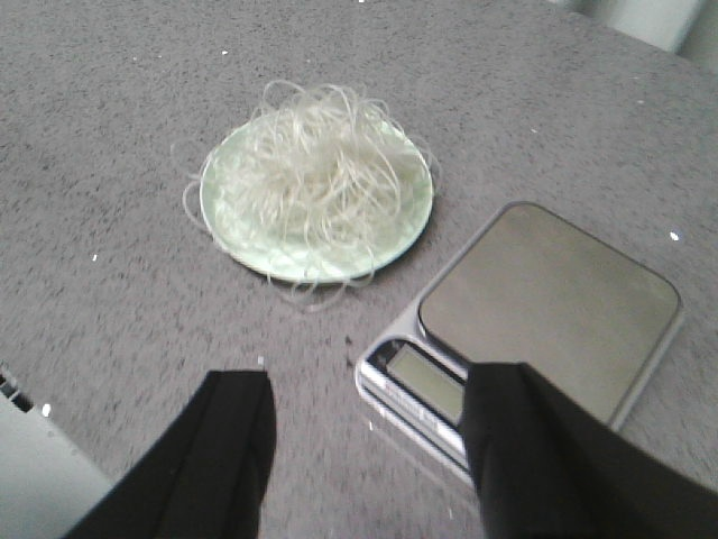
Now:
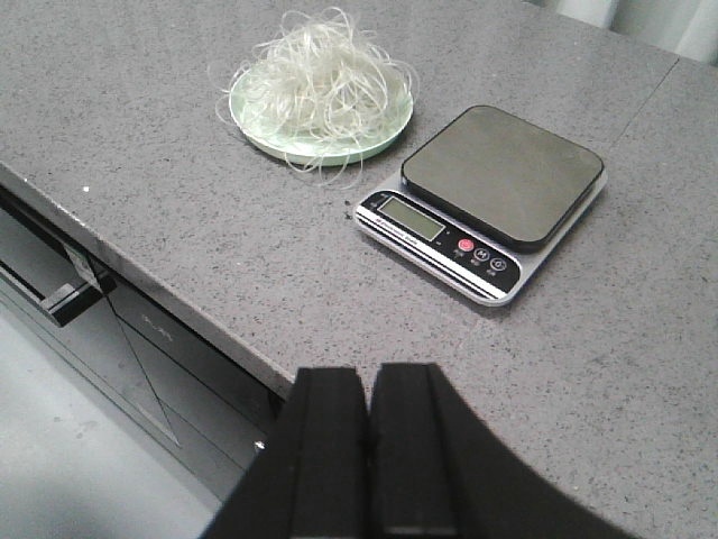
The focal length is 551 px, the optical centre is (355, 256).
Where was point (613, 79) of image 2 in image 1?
[682, 134]
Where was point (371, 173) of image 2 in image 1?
[380, 292]
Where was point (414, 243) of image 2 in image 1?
[434, 425]
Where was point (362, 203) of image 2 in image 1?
[368, 358]
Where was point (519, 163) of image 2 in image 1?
[572, 300]
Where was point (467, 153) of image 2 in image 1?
[503, 283]
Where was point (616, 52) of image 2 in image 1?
[685, 91]
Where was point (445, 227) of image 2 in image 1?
hidden
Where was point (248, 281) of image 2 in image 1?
hidden
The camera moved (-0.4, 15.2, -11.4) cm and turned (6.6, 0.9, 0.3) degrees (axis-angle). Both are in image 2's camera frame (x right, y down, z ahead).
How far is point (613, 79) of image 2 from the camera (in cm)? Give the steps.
Same point in image 1: (682, 134)
Lens distortion: small
Corrected for the turn = (682, 134) rotated by (-6.6, -0.9, -0.3) degrees = (664, 198)
Shift in y = 198 − 79 = 119 px
Pixels from centre = 198 − 256 = -58 px
Depth = (focal length × move down − pixels from centre × move ahead) / shift = (551 × 15.2 − (-58) × (-11.4)) / 119 = (8375.2 − 661.2) / 119 = 7714 / 119 = 64.8 cm
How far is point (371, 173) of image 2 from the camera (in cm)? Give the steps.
Same point in image 1: (380, 292)
Lens distortion: small
Corrected for the turn = (380, 292) rotated by (-6.6, -0.9, -0.3) degrees = (372, 356)
Shift in y = 356 − 173 = 183 px
Pixels from centre = 356 − 256 = 100 px
Depth = (focal length × move down − pixels from centre × move ahead) / shift = (551 × 15.2 − 100 × (-11.4)) / 183 = (8375.2 − (-1140)) / 183 = 9515.2 / 183 = 52.0 cm
